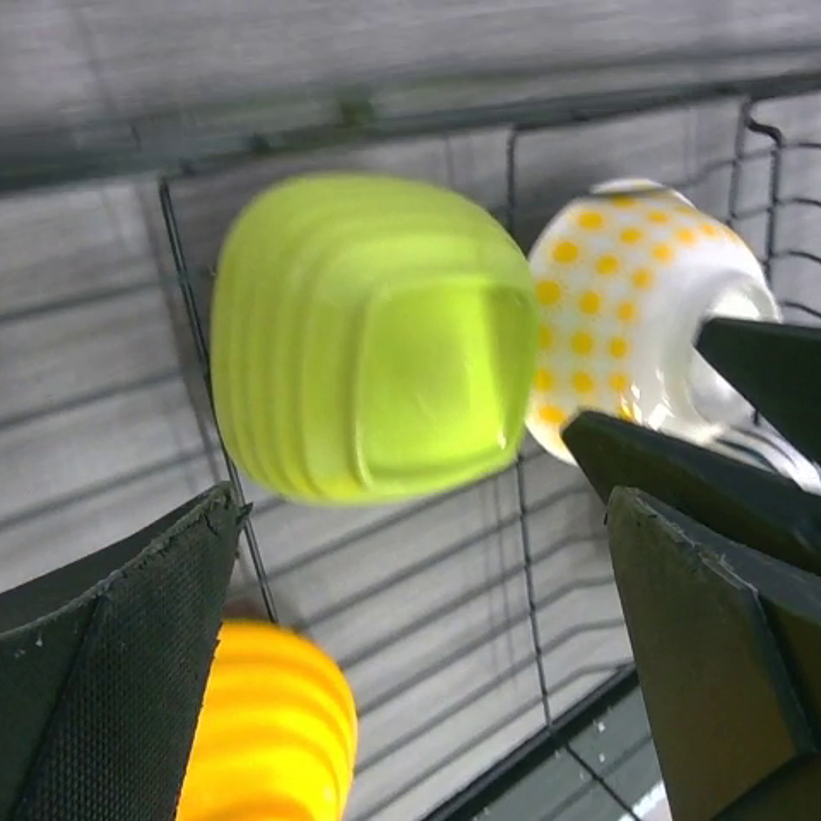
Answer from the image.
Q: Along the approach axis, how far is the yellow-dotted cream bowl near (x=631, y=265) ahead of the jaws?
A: 4.2 inches
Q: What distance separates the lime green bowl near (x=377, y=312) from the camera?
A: 6.5 inches
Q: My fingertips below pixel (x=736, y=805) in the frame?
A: no
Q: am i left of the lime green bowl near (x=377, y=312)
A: no
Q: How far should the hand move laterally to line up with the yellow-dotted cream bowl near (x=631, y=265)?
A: 2.7 inches right
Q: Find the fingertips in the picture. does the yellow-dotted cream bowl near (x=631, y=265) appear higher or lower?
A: higher
